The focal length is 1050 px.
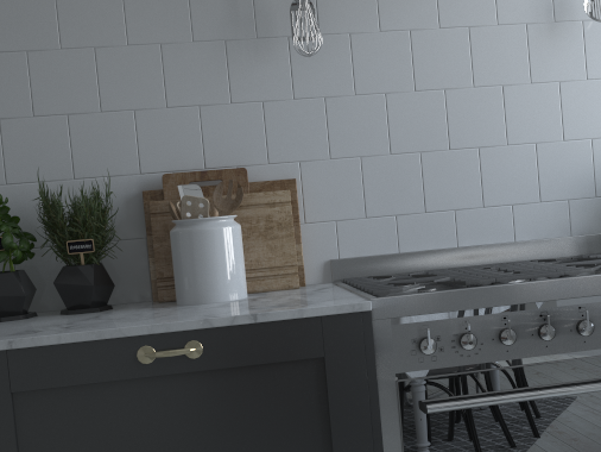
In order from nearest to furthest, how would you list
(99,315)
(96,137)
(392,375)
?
(392,375) < (99,315) < (96,137)

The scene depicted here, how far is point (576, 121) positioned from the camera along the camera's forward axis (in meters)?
2.93

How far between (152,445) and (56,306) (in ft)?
2.31

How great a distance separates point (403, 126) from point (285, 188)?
1.21 ft

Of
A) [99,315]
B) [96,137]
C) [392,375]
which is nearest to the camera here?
[392,375]

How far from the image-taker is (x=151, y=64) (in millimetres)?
2808

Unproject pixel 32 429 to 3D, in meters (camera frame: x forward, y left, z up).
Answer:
(2.19, 0.54, -0.41)

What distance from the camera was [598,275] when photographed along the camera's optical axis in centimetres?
231

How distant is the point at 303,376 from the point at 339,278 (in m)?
0.63

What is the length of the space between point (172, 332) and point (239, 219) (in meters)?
0.61

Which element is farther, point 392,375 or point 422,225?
point 422,225

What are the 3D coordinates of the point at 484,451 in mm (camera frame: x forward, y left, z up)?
(2285, -404, -497)

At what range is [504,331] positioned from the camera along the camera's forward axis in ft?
7.47

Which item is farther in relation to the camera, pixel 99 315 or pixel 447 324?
pixel 99 315

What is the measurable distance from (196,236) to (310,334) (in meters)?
0.47

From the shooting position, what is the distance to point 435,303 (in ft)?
7.47

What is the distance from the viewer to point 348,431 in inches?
88.5

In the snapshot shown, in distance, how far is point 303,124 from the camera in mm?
2852

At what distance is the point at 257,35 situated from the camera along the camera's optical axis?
9.30 feet

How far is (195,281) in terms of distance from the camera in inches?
101

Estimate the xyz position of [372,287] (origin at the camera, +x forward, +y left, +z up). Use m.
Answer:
(2.45, -0.17, -0.14)

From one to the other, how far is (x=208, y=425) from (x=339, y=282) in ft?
2.31

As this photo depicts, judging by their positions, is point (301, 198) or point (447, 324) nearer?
point (447, 324)
